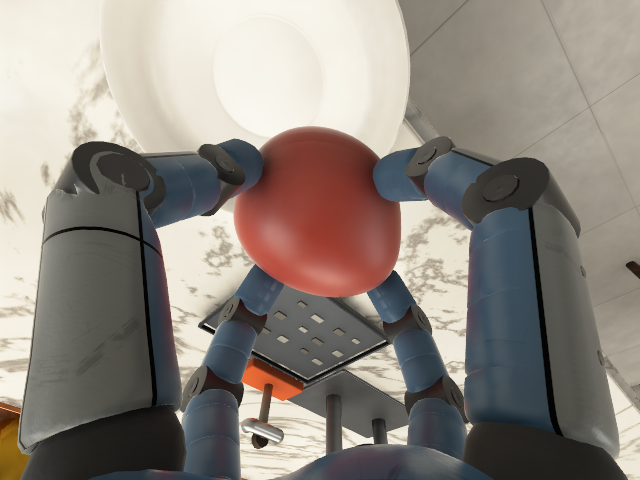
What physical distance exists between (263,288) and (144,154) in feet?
0.27

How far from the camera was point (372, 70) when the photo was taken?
249mm

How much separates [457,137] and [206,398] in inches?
53.19

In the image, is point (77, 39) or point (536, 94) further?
point (536, 94)

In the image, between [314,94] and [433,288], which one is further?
[433,288]

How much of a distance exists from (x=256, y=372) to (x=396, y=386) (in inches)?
10.40

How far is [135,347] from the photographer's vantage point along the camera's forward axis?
1.80 inches

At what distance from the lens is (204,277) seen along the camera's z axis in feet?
1.40

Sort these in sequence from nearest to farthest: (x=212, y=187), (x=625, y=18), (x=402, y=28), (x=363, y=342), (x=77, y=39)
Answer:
(x=212, y=187)
(x=402, y=28)
(x=77, y=39)
(x=363, y=342)
(x=625, y=18)

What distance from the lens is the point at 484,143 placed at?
49.22 inches

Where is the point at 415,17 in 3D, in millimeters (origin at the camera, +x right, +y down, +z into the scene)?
(307, -715, 1006)

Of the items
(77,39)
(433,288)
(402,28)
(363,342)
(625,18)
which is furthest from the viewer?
(625,18)

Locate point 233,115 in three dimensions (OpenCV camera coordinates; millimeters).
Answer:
(-79, -114, 287)

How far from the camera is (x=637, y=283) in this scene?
169.6 centimetres

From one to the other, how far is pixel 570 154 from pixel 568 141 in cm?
6.3

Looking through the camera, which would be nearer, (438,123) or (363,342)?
(363,342)

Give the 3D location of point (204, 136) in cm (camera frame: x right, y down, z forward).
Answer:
(-10.7, -9.6, 29.0)

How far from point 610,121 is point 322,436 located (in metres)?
1.49

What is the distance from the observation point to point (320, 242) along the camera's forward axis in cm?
11.5

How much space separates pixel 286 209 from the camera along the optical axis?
0.11 m

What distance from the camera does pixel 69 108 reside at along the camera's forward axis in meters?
0.29

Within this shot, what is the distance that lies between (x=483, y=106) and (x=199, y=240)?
1.19m

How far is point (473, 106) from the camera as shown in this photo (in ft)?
3.83
